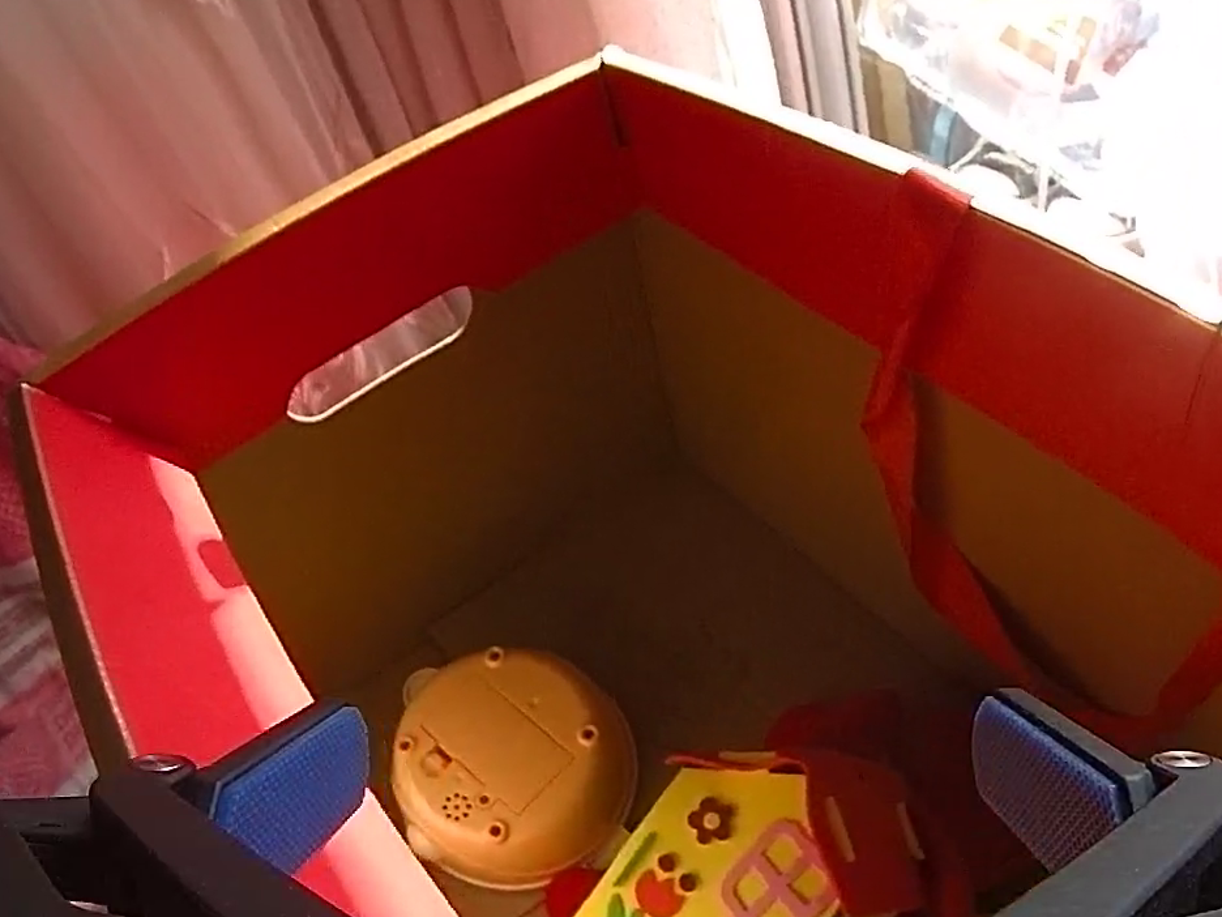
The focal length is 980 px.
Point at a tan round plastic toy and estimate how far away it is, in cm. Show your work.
Pixel: (515, 759)
Edges: (393, 768), (635, 768)
Span in pixels = 635 − 393 = 242 px
Real span ≈ 10.0 cm
Distance from the camera = focal length × real span / span in pixels = 980 × 10.0 / 242 = 40.5 cm
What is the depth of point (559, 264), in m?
0.394
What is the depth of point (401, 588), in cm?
44.1
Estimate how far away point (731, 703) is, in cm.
42.3
